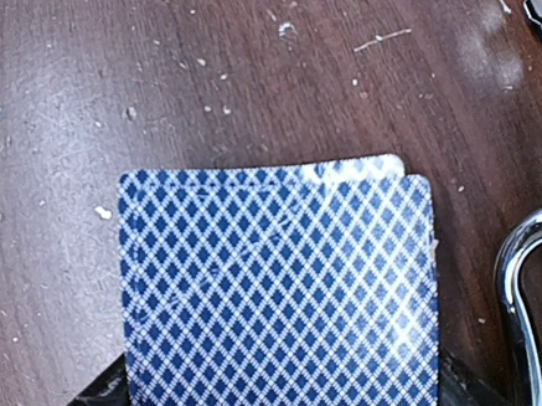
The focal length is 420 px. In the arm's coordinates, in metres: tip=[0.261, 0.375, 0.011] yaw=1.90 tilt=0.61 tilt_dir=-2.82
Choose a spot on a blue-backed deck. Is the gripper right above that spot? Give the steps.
Blue-backed deck: at (280, 308)
Going straight down, the gripper lands at: (285, 375)
Error right in the picture ≈ -0.001 m
Error up in the picture ≈ 0.021 m
Picture right, in the arm's axes = (cos(yaw), sin(yaw)) = (cos(1.90), sin(1.90)) = (-0.323, 0.946)
Picture up, in the arm's axes = (-sin(yaw), cos(yaw)) = (-0.946, -0.323)
Move = error right * picture right + error up * picture up = -0.001 * (-0.323, 0.946) + 0.021 * (-0.946, -0.323) = (-0.020, -0.008) m
Target = tip + move = (0.261, 0.375) + (-0.020, -0.008) = (0.241, 0.367) m
Length of the move = sqrt((-0.020)^2 + (-0.008)^2) = 0.022 m
Lined up (within 0.02 m)? 0.022 >= 0.02, so no
